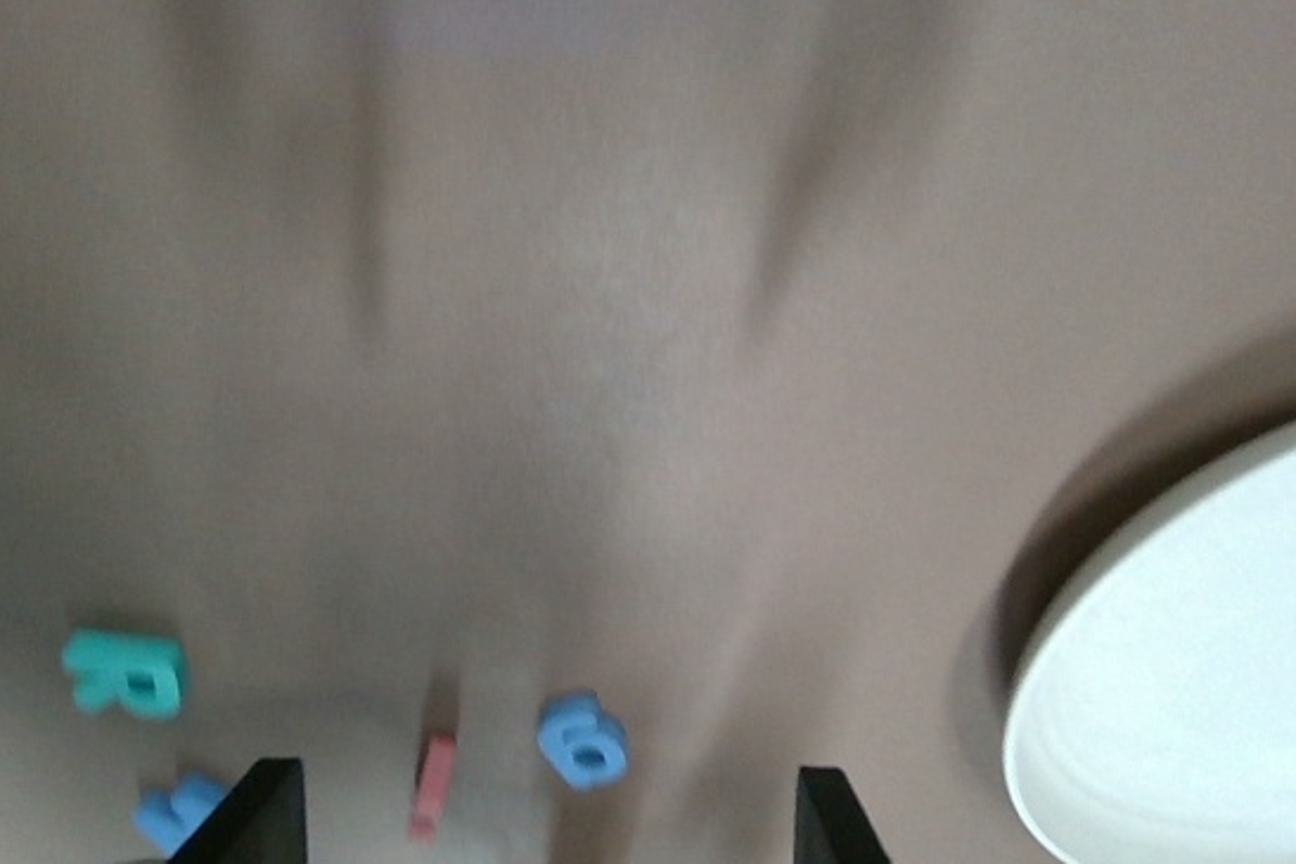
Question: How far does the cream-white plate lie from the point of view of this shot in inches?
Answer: roughly 10.6 inches

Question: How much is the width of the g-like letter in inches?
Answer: roughly 1.0 inches

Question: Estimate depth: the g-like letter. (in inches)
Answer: roughly 11.3 inches

